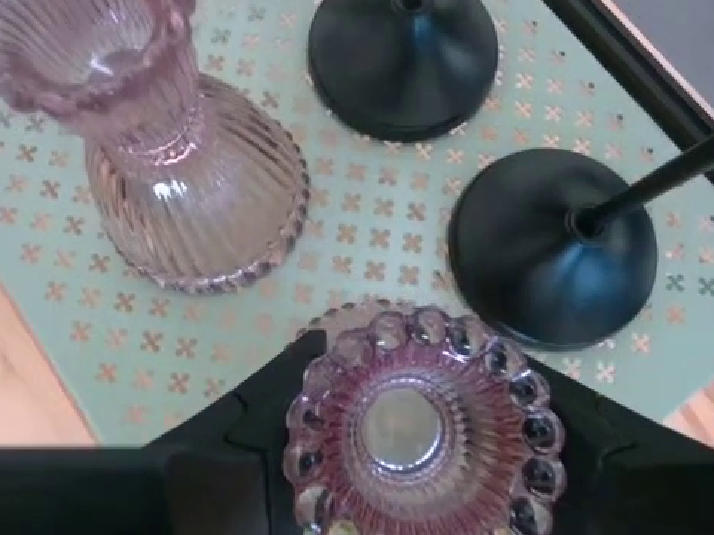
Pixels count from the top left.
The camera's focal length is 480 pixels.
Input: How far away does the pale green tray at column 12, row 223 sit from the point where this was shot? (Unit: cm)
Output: About 15.2 cm
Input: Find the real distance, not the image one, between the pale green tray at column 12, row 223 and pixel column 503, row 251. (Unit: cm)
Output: About 15.4 cm
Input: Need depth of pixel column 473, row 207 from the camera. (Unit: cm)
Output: About 15.3 cm
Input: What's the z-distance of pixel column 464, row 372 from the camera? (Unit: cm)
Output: About 7.6 cm
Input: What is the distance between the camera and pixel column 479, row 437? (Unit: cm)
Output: About 7.5 cm
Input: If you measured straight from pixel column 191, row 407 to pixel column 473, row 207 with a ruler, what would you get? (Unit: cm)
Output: About 10.6 cm
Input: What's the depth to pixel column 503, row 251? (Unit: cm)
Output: About 14.9 cm
